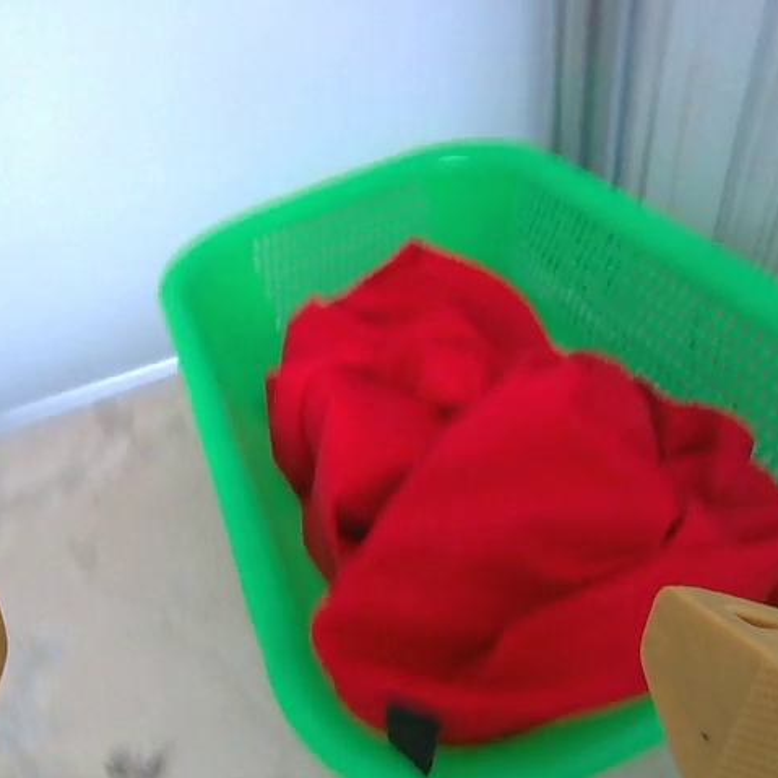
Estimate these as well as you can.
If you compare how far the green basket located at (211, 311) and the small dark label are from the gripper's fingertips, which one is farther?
the green basket
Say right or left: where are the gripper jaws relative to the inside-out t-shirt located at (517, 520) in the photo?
left
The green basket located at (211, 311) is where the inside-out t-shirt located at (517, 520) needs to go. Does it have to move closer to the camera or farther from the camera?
farther
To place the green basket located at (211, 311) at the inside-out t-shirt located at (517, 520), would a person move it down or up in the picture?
down
